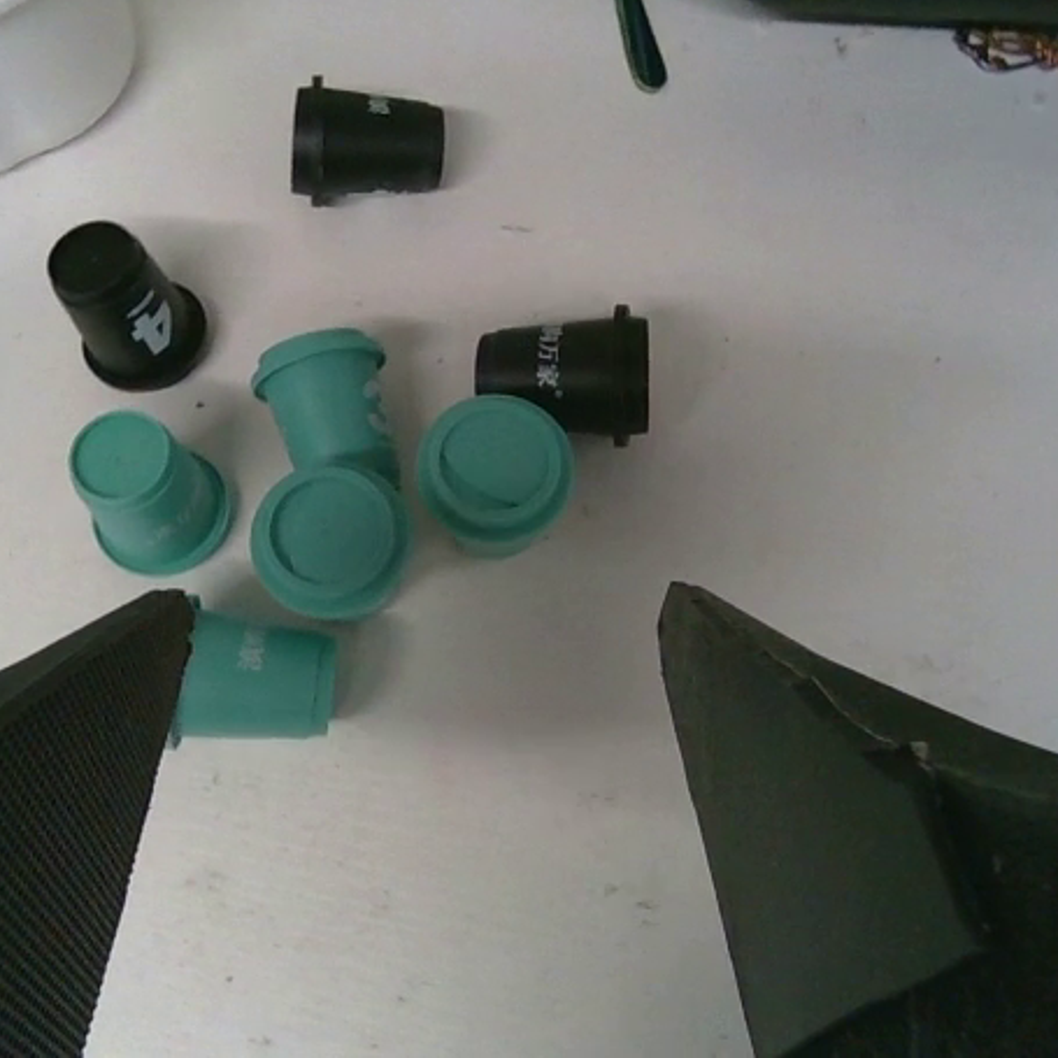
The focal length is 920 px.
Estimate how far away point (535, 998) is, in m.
0.21
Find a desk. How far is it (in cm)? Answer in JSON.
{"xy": [838, 408], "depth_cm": 25.0}
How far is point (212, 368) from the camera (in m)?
0.27
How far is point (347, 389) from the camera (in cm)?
22.8
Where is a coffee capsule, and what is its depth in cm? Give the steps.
Pixel: (333, 535)
Edge pixels: (257, 517), (403, 565)
Span in pixels = √((403 - 257)² + (565 - 517)²) = 154 px
Actual span ≈ 3.4 cm
Distance = focal length · actual span / span in pixels = 920 · 3.4 / 154 = 20.3 cm
